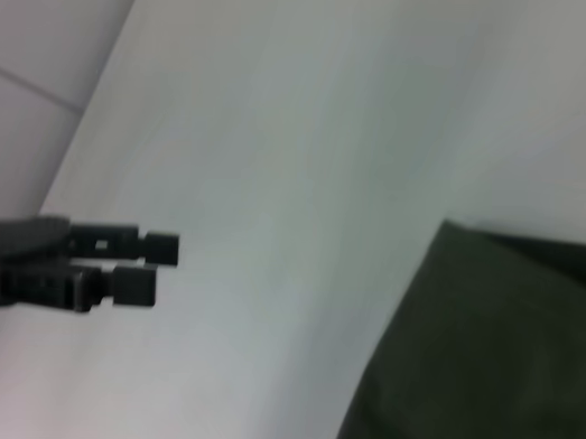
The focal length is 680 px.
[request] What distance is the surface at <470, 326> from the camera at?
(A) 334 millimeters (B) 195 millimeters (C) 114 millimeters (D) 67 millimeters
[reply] A
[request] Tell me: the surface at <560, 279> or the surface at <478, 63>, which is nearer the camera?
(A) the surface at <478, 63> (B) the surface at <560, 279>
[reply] B
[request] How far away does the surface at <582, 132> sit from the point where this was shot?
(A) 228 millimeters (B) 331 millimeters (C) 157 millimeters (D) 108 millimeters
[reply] B
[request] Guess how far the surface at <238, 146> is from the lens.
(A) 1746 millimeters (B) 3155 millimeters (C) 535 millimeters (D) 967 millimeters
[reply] C
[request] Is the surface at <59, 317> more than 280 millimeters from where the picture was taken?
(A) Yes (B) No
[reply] A
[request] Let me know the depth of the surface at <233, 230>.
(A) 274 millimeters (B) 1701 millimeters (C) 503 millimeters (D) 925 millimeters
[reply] C
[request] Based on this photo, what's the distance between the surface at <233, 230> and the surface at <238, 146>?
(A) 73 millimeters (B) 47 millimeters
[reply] A
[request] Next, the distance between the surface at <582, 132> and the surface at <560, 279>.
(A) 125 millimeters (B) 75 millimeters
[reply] B
